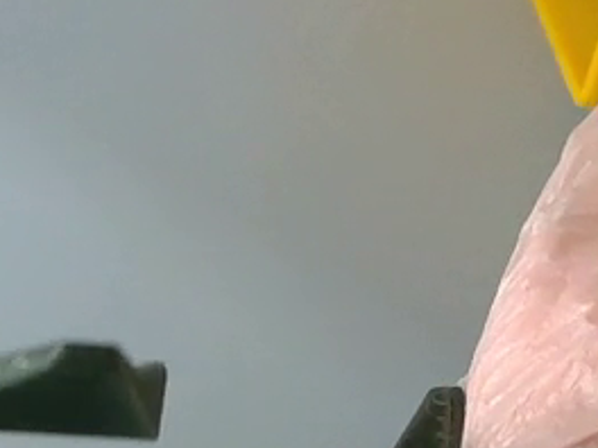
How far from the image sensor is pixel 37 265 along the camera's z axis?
2.395ft

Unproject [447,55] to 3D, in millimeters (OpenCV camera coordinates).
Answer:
(123, -139, 738)

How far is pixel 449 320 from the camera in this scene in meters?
0.75

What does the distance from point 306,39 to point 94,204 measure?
0.683 ft

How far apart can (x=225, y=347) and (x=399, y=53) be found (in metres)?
0.28

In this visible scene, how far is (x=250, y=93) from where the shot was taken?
0.73m

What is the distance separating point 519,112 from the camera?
0.74m

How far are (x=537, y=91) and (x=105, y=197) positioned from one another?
1.176ft

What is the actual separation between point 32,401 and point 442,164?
0.55 metres

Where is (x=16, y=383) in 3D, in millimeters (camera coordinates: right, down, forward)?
(-64, 38, 222)

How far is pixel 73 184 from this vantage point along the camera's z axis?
72.7 cm

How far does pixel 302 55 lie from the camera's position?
731 mm

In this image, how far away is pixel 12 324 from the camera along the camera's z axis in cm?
73.3

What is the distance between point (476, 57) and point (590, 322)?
2.154 ft

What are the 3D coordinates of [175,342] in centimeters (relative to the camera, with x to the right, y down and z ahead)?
(-9.6, 9.6, 74.0)

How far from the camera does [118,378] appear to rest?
8.55 inches

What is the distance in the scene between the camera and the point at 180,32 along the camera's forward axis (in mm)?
724

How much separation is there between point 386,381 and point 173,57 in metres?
0.31
